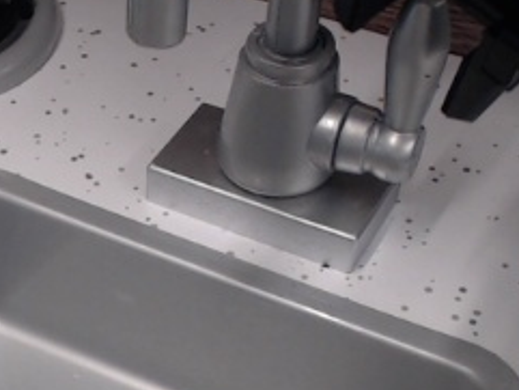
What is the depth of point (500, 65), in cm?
40.9
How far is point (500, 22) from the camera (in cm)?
40.8
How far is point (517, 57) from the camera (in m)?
0.402
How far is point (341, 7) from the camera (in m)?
0.457
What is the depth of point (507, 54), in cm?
40.4
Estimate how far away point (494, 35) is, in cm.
40.5
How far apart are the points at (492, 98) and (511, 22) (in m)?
0.029
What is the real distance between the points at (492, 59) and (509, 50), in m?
0.009
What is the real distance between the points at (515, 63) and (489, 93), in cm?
1.8
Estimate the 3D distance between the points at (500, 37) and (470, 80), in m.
0.024
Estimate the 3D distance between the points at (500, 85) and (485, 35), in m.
0.018
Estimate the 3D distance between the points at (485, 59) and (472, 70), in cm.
0.8
